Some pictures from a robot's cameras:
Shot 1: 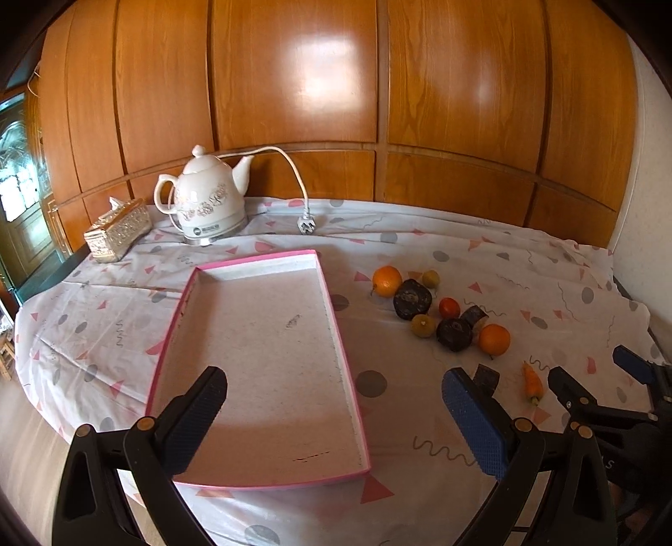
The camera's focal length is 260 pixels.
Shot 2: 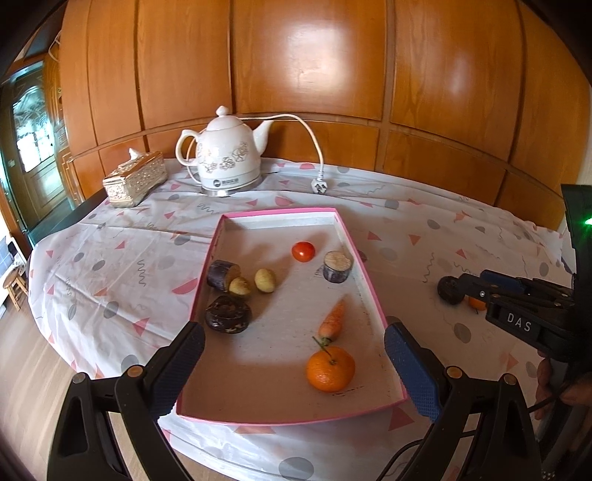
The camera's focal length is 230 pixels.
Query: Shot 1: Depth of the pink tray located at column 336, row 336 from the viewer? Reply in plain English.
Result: The image puts the pink tray located at column 336, row 336 at a depth of 25.0 centimeters.
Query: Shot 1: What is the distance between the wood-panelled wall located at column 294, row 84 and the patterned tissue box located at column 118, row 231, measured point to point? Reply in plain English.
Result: In the real scene, the wood-panelled wall located at column 294, row 84 and the patterned tissue box located at column 118, row 231 are separated by 52.4 centimeters, point to point.
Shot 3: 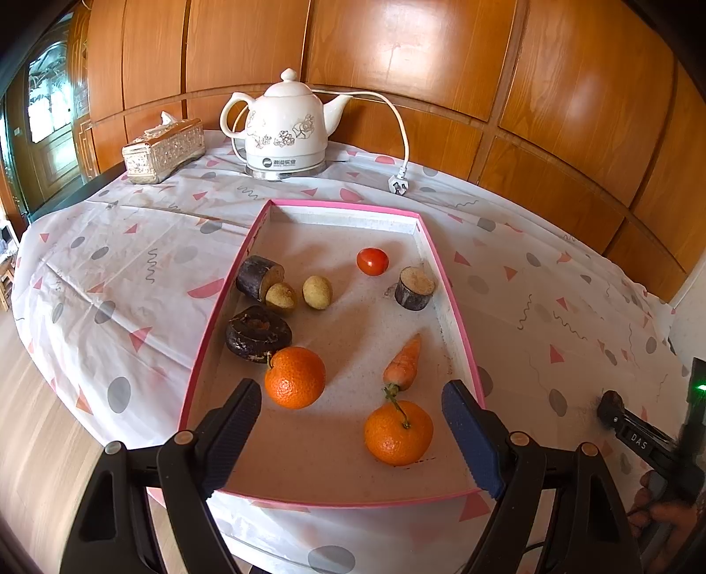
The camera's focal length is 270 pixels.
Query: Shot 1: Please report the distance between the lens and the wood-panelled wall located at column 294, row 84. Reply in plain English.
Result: The estimated depth of the wood-panelled wall located at column 294, row 84 from the camera is 40.2 centimeters.
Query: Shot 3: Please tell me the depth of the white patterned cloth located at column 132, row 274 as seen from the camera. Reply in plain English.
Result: Relative to the camera, the white patterned cloth located at column 132, row 274 sits at a depth of 23.6 centimeters.
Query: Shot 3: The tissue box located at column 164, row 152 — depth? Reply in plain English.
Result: From where the picture was taken, the tissue box located at column 164, row 152 is about 38.1 centimeters away.
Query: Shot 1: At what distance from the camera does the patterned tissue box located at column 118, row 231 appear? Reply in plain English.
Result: The patterned tissue box located at column 118, row 231 appears at a camera distance of 44.7 centimeters.
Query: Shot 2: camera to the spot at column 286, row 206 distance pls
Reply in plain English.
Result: The camera sees the spot at column 286, row 206 at a depth of 41.0 centimeters.
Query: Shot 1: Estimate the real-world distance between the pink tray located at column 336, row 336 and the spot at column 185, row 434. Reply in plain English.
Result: The straight-line distance between the pink tray located at column 336, row 336 and the spot at column 185, row 434 is 19.2 centimeters.
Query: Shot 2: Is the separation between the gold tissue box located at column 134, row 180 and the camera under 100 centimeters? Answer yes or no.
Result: Yes.
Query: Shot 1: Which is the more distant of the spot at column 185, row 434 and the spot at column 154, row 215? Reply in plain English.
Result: Of the spot at column 185, row 434 and the spot at column 154, row 215, the one sitting further away is the spot at column 154, row 215.
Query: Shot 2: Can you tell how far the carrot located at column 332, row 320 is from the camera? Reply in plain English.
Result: The depth of the carrot located at column 332, row 320 is 21.5 centimeters.
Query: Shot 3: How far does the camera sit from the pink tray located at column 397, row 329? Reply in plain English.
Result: From the lens, the pink tray located at column 397, row 329 is about 22.9 centimeters away.
